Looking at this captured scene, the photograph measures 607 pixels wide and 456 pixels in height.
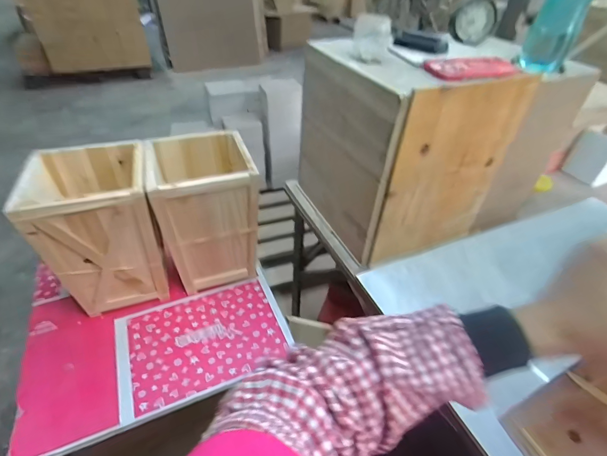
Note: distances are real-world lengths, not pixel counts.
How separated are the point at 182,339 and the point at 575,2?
1078mm

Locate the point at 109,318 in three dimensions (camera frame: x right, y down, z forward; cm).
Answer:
(-52.0, 24.3, 90.7)

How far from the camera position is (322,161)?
0.765 metres

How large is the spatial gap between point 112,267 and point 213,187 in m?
0.327

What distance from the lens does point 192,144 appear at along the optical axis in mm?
902

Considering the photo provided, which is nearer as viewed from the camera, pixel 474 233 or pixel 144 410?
pixel 144 410

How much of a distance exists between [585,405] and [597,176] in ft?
2.907

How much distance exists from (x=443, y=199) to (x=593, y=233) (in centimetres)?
44.7

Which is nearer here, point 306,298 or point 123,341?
point 123,341

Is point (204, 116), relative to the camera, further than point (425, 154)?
Yes

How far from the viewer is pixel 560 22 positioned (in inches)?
24.71

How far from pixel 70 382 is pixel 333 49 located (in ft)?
3.045

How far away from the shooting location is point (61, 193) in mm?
856

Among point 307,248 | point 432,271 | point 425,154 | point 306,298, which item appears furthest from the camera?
point 306,298

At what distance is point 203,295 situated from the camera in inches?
38.66

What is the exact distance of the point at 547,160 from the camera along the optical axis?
3.595 feet

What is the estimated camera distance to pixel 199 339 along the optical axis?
87.3 centimetres

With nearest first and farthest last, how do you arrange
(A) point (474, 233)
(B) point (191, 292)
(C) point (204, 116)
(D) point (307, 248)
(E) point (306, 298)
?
(A) point (474, 233)
(B) point (191, 292)
(D) point (307, 248)
(E) point (306, 298)
(C) point (204, 116)

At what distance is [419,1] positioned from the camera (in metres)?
1.477

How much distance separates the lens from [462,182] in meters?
0.687

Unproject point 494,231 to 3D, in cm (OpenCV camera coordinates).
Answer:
(48.0, 1.0, 85.1)

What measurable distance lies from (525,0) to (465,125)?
1309 millimetres

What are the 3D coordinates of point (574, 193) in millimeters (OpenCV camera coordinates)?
(803, -102, 1002)
